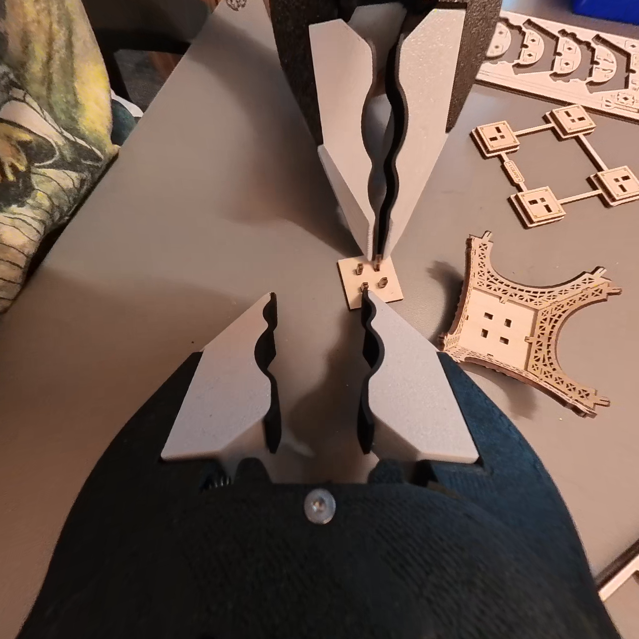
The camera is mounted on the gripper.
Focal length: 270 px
Input: In terms of distance from the camera, does the point at (x=214, y=370) exceed the point at (x=552, y=401)? Write 1 for yes and 0 for no.
Output: 0
Input: Range to the point at (x=49, y=16) in inches? Leave out the unit.
Output: 5.9
Input: Looking at this photo, is the point at (x=276, y=427) or the point at (x=231, y=311) farther from where the picture was taken?
Output: point at (x=231, y=311)
